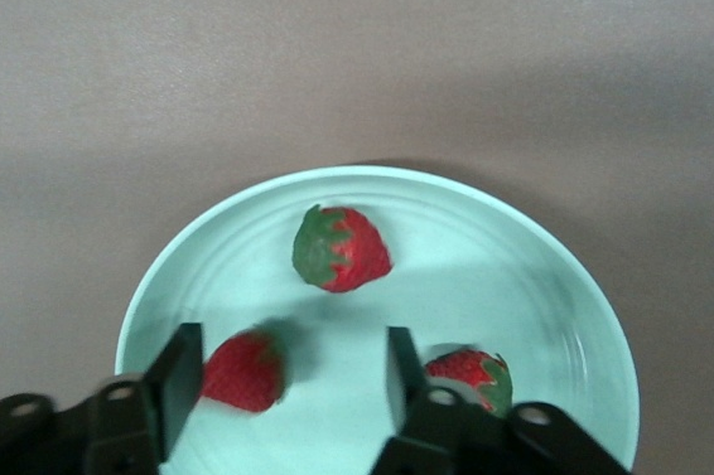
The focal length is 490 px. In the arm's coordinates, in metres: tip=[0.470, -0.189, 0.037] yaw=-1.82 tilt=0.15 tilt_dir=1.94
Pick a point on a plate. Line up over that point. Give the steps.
Plate: at (549, 290)
Where the gripper would land: (312, 311)
Error right in the image ~ 0.090 m
Error up in the image ~ 0.018 m
Image right, in the arm's axes = (cos(yaw), sin(yaw)) = (cos(-1.82), sin(-1.82)) = (-0.247, -0.969)
Image up, in the arm's axes = (-sin(yaw), cos(yaw)) = (0.969, -0.247)
Move = error right * image right + error up * image up = 0.090 * (-0.247, -0.969) + 0.018 * (0.969, -0.247) = (-0.005, -0.092) m
Goal = tip + move = (0.470, -0.189) + (-0.005, -0.092) = (0.465, -0.281) m
Length of the move = sqrt((-0.005)**2 + (-0.092)**2) = 0.092 m
Lined up before moving (within 0.02 m)? 0.092 >= 0.02, so no
